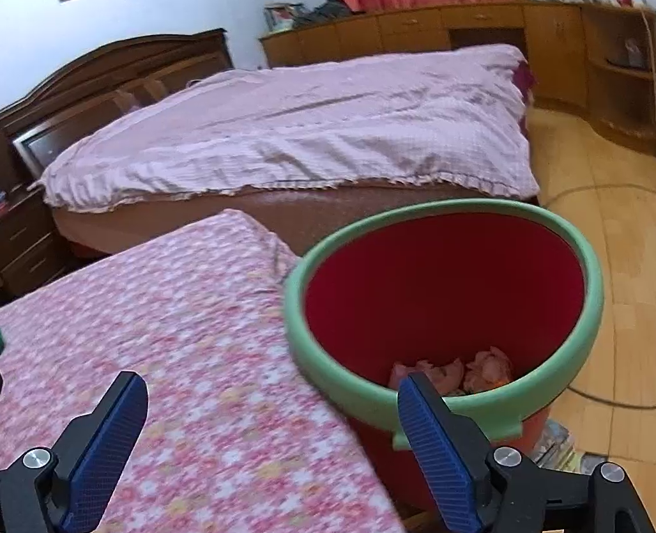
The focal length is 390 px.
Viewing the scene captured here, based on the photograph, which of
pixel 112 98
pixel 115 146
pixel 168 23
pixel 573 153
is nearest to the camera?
pixel 115 146

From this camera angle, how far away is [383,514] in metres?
0.174

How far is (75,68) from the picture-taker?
176.8 cm

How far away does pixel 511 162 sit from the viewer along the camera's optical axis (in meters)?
0.654

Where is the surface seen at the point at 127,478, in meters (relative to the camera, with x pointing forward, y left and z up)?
(0.208, 0.127, -0.141)

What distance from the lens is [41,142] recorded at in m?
1.632

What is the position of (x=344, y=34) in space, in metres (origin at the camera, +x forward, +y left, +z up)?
(2.804, -0.187, 1.869)

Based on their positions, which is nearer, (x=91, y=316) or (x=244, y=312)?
(x=244, y=312)

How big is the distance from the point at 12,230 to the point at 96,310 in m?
1.567

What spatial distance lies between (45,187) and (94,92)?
0.801 m

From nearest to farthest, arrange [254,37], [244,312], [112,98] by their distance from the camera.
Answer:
1. [244,312]
2. [112,98]
3. [254,37]

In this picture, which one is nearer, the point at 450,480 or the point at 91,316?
the point at 450,480

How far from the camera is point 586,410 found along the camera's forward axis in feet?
2.318

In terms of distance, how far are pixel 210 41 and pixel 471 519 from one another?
128.44 inches

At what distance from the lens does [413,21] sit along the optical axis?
2.513 metres

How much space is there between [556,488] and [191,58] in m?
3.085

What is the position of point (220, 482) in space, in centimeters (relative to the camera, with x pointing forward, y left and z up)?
(20.0, 6.0, -12.7)

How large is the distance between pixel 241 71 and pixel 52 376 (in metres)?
2.885

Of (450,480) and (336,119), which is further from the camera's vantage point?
(336,119)

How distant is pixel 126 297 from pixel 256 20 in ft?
11.656

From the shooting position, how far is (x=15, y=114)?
151.7 centimetres

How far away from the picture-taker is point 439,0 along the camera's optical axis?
8.386 feet

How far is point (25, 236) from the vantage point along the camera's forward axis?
145.3cm
